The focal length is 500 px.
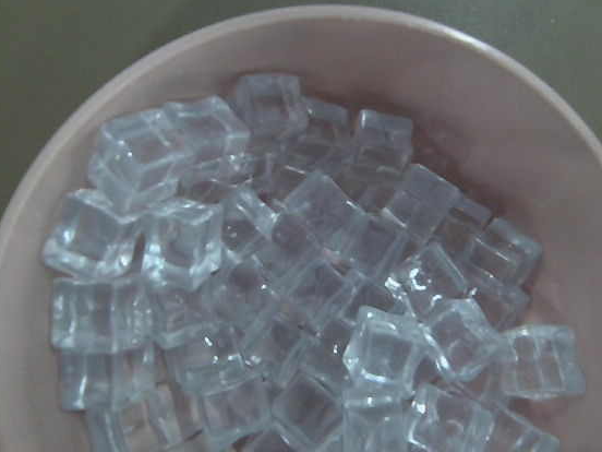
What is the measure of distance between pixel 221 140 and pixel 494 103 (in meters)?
0.090

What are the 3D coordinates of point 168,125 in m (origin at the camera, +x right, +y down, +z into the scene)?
(-0.041, -0.032, 0.157)

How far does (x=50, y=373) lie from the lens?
0.166 meters

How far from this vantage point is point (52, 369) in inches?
6.59

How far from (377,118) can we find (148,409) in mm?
137

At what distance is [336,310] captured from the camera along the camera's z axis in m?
0.193

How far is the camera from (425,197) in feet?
0.637

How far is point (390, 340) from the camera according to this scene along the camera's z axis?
19.1 centimetres

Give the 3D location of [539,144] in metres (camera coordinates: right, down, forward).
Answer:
(0.079, -0.027, 0.165)

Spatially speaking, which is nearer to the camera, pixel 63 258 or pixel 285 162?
pixel 63 258

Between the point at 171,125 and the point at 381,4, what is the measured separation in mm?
135

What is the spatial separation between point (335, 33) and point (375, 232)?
0.076 meters

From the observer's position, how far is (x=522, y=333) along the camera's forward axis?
0.632ft

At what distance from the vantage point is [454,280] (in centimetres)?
19.6

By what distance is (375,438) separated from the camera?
192 mm

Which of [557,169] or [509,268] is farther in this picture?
[509,268]

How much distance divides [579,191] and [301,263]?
3.88 inches

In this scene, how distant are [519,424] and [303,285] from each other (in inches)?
3.77

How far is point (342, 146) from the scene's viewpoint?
0.192 m

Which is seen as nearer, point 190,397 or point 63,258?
point 63,258

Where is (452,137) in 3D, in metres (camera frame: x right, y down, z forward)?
(0.057, -0.034, 0.190)
